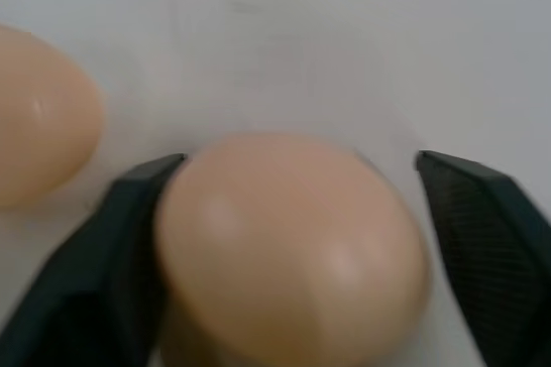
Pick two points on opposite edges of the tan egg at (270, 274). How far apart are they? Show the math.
Actual size ≈ 4.0 cm
Edges: (210, 335), (375, 171)
Size in the image = √((375 − 210)² + (335 − 171)²) = 233 px
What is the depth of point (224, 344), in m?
0.064
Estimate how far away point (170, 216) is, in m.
0.069
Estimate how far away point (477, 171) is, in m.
0.077
